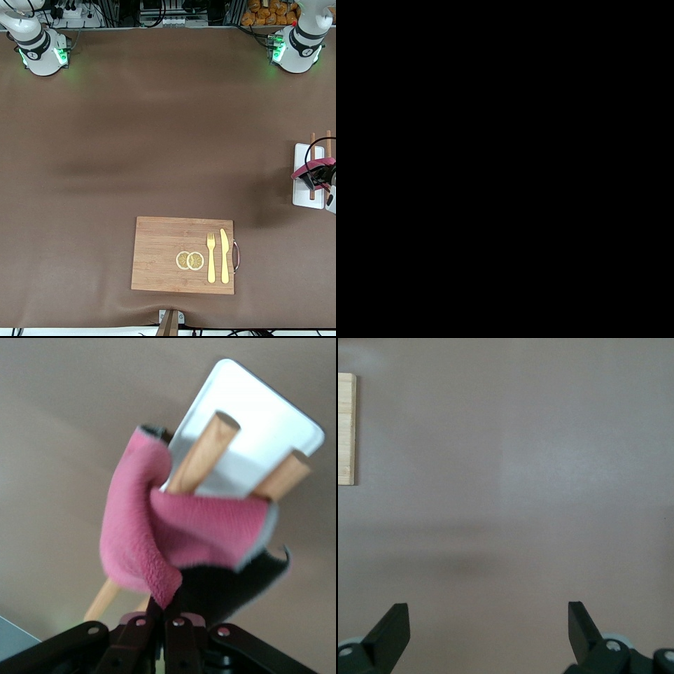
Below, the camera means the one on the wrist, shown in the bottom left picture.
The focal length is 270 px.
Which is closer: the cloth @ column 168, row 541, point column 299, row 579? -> The cloth @ column 168, row 541
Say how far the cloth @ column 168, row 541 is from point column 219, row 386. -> 14.8 centimeters
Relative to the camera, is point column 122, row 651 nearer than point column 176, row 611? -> Yes
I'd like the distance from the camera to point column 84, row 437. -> 32.0 centimeters
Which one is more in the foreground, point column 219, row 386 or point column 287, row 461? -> Point column 287, row 461
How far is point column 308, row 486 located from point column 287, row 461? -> 12.4 centimeters
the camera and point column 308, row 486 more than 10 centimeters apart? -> Yes
